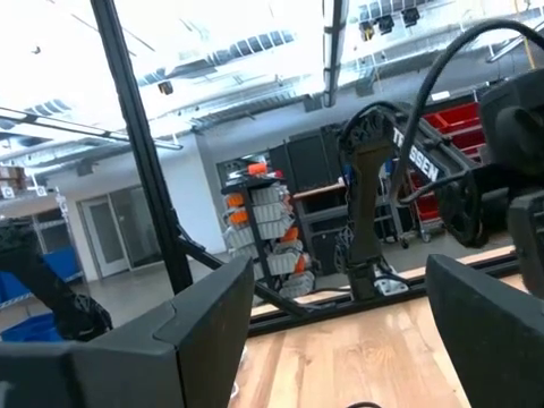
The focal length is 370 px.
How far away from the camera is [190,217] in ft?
17.475

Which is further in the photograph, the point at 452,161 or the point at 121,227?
the point at 121,227

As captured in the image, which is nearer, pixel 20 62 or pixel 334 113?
pixel 20 62

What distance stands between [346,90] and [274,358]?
502.0 centimetres

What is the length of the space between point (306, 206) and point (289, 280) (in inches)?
56.64

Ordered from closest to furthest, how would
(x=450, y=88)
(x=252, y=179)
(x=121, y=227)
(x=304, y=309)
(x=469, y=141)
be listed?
(x=304, y=309) → (x=252, y=179) → (x=469, y=141) → (x=450, y=88) → (x=121, y=227)

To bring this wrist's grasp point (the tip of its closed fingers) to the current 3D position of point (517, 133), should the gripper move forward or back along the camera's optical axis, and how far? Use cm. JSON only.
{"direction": "forward", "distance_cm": 14.9}

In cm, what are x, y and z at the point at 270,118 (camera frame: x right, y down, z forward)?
(-1.2, -125.0, 537.2)

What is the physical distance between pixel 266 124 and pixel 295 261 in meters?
2.827

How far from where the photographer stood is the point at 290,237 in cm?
318.6

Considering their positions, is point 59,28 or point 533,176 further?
point 59,28

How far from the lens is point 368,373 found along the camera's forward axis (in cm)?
50.1

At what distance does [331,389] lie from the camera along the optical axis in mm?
491

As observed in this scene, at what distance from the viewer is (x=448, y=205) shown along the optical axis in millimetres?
344

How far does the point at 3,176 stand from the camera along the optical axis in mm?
3359

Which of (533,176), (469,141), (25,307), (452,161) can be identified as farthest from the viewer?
(469,141)

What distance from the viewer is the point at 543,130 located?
0.249 meters

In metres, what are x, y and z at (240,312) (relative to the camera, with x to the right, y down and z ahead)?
(-0.007, 0.026, 0.089)

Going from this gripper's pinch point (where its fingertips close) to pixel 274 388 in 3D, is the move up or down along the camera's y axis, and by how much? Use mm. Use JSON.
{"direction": "down", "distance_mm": 256}

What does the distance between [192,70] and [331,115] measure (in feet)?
6.622

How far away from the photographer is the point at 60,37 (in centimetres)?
361.1

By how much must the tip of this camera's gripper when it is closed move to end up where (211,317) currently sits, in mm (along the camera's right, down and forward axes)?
(-32, 2, -38)

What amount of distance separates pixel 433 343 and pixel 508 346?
1.745ft

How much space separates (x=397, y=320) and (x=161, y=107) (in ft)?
16.276

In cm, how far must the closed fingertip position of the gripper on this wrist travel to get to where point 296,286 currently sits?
312.7

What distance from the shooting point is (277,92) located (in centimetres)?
522.2

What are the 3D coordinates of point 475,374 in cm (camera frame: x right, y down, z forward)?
(4.5, 3.8, 7.6)
